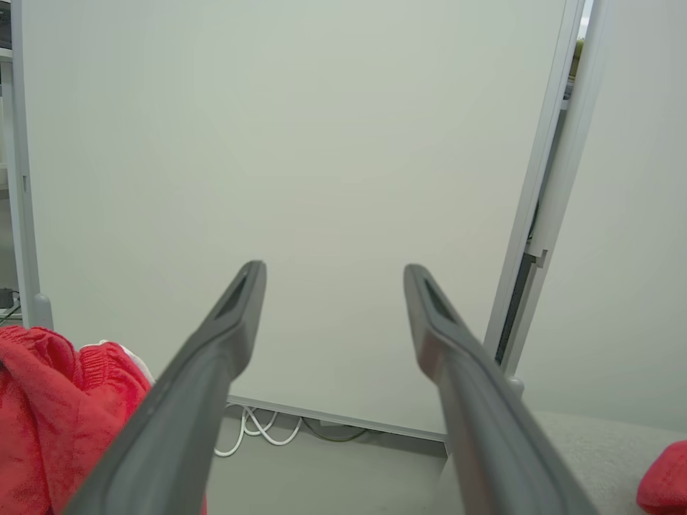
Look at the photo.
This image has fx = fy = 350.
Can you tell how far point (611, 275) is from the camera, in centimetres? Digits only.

61.4

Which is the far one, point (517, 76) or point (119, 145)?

point (119, 145)

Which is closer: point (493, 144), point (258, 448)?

point (493, 144)

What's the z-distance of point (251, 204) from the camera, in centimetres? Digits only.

65.3

